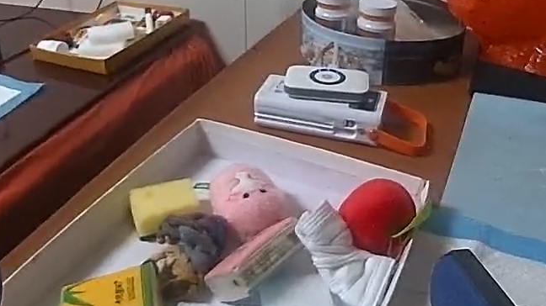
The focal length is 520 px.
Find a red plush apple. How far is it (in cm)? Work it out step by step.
Position in the image: (376, 205)
Endpoints: (359, 248), (393, 180)
Size in pixels = √((393 − 359)² + (248 − 180)²) = 76 px
True size ≈ 6.1 cm
Distance = focal length × true size ÷ size in pixels = 520 × 6.1 ÷ 76 = 41.7 cm
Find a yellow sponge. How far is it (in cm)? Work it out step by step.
Position in the image: (165, 205)
Endpoints: (131, 216), (196, 188)
Size in pixels = √((196 − 131)² + (216 − 188)²) = 71 px
True size ≈ 6.4 cm
Distance = focal length × true size ÷ size in pixels = 520 × 6.4 ÷ 71 = 46.9 cm
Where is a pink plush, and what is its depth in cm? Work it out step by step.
Position in the image: (248, 197)
Endpoints: (224, 219), (272, 182)
Size in pixels = √((272 − 224)² + (219 − 182)²) = 61 px
True size ≈ 5.4 cm
Distance = focal length × true size ÷ size in pixels = 520 × 5.4 ÷ 61 = 46.0 cm
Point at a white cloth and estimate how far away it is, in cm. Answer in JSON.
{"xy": [340, 258], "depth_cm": 36.6}
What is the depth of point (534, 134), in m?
0.553
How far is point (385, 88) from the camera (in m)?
0.676
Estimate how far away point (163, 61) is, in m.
1.003
